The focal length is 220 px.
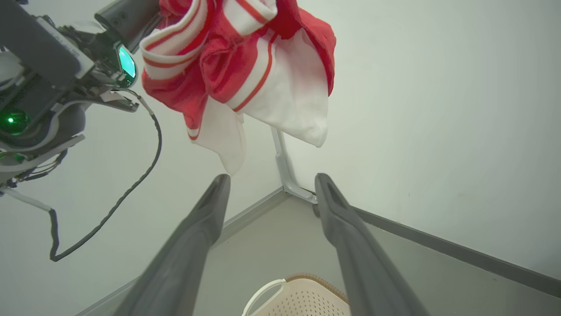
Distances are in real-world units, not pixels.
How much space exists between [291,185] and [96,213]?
0.699 meters

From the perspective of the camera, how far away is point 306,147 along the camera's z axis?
85.5cm

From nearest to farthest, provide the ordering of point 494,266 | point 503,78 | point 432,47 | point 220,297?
1. point 503,78
2. point 432,47
3. point 494,266
4. point 220,297

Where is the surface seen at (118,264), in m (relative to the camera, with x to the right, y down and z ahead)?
(-0.507, 0.281, 0.657)

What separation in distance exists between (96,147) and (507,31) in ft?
3.073

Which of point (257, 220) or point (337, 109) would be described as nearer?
point (337, 109)

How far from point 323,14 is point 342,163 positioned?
0.445 m

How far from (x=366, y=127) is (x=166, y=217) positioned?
69.4cm

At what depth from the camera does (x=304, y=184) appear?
0.970 meters

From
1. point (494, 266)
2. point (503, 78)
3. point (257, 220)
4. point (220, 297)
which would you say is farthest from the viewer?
point (257, 220)

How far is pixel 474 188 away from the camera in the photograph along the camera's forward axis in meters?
0.489

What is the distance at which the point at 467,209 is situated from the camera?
520 millimetres

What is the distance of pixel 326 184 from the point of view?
104mm

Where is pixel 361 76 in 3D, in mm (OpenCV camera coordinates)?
(214, -261, 572)

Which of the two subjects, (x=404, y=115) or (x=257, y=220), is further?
(x=257, y=220)

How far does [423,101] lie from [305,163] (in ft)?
1.591

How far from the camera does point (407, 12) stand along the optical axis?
437 millimetres

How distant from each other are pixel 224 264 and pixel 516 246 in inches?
33.33

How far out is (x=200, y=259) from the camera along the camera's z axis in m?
0.076

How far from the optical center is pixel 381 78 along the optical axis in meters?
0.539

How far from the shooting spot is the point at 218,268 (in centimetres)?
79.3

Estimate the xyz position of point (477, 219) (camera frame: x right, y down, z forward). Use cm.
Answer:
(48.1, 11.1, 51.2)

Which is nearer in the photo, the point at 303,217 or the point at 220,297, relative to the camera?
the point at 220,297
